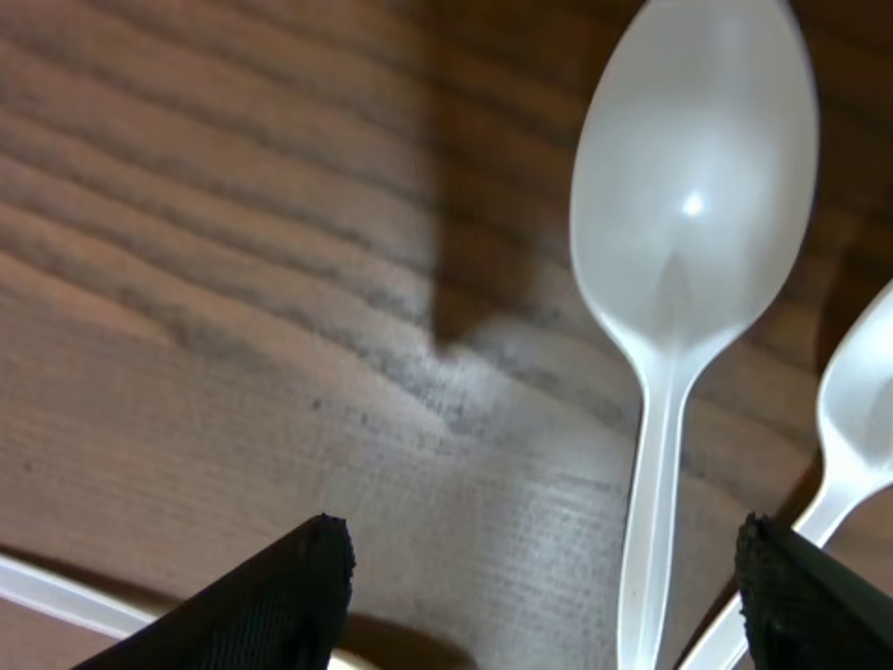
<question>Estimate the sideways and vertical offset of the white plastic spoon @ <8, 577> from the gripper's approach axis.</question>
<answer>left by 0.145 metres / down by 0.061 metres</answer>
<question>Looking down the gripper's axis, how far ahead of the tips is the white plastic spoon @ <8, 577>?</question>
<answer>0.048 metres</answer>
